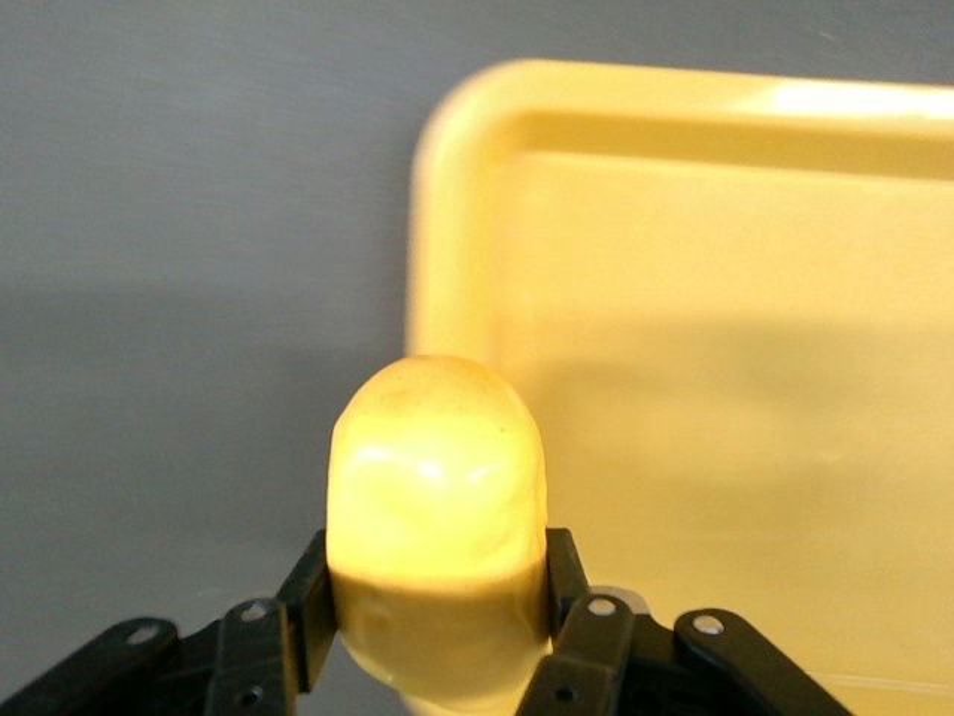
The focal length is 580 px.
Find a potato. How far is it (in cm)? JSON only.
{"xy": [436, 492], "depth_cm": 11.9}
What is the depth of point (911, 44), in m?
0.198
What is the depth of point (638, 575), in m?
0.250
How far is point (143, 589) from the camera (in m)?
0.269
